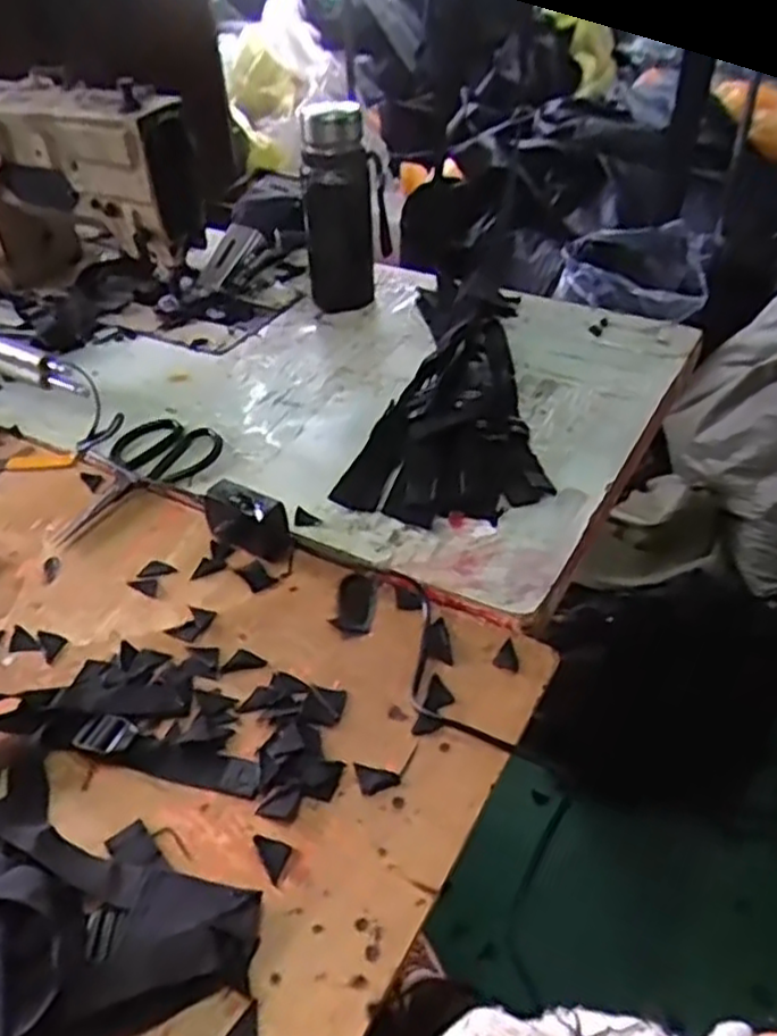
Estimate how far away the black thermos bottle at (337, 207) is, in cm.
88.8
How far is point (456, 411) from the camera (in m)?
0.76
